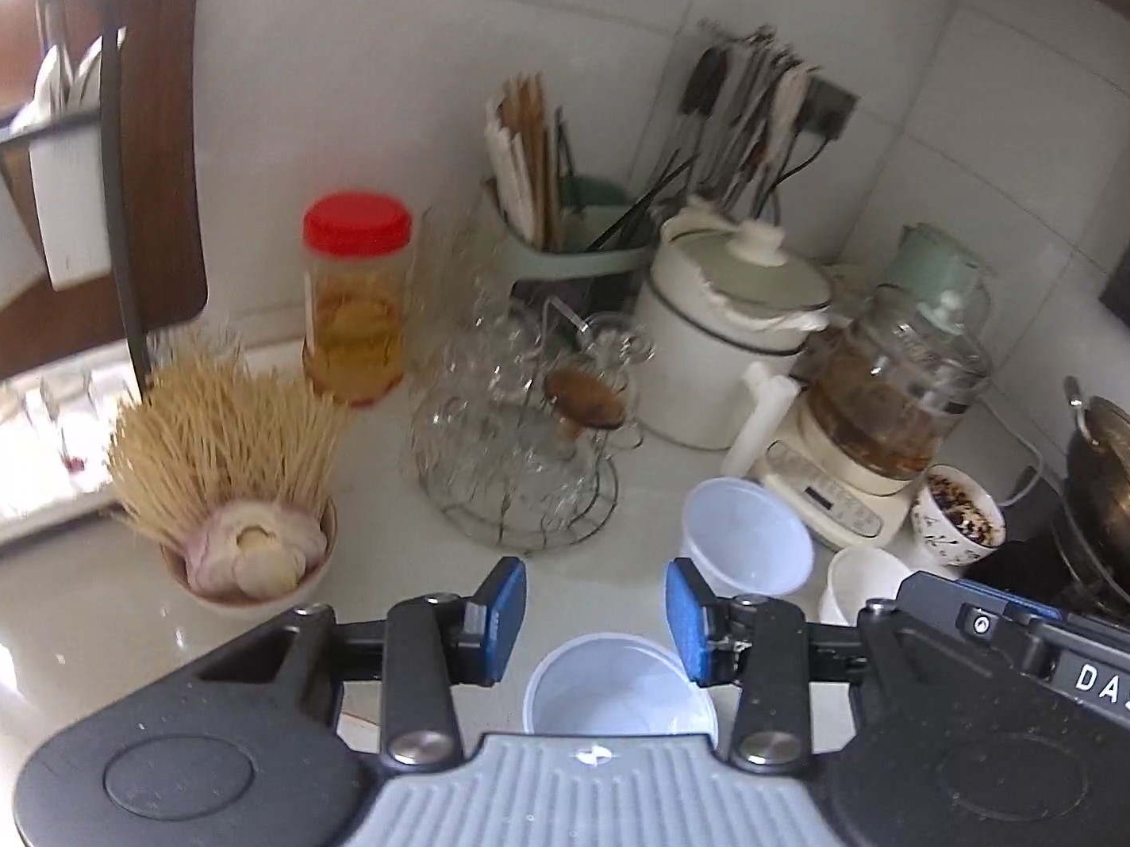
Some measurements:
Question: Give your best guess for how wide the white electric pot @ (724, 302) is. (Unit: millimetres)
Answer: It's about 161 millimetres across.

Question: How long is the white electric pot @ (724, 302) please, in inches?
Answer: 9.0 inches end to end.

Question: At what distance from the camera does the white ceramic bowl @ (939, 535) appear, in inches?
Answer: That's 21.5 inches.

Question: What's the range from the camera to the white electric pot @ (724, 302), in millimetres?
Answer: Roughly 495 millimetres from the viewpoint.

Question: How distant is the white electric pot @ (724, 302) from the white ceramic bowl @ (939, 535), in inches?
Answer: Roughly 13.4 inches.

